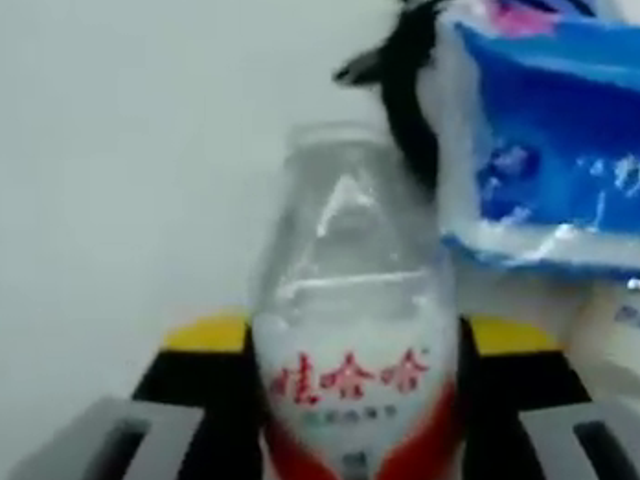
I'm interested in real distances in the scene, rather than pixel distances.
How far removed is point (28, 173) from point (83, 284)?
0.188 feet

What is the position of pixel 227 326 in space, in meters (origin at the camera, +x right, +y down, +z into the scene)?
(-0.025, 0.024, 0.103)

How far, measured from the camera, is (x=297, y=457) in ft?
0.292

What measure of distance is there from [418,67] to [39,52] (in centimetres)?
18.9

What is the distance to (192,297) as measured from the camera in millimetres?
135

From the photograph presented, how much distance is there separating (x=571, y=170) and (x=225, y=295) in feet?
0.402

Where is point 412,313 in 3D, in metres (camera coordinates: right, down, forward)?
(0.020, 0.017, 0.084)

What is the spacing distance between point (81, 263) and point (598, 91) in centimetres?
18.5

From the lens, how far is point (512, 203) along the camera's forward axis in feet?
0.353

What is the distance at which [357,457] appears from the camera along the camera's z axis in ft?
0.272

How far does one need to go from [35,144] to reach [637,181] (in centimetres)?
23.5

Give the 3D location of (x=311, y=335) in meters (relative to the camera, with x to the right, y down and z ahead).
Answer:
(-0.002, 0.021, 0.085)

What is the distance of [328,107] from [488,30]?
0.249ft

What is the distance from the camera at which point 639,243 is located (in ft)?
0.307

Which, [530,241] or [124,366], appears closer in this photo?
[530,241]

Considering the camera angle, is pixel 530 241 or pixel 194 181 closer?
pixel 530 241

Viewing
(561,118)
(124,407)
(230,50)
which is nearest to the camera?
(124,407)

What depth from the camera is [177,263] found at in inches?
5.39

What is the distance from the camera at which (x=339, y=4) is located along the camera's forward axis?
0.164 m

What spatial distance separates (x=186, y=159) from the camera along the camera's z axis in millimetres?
144

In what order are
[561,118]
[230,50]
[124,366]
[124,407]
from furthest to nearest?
[230,50] → [124,366] → [561,118] → [124,407]

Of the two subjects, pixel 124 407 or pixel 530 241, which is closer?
pixel 124 407

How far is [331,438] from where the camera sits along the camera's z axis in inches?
3.34
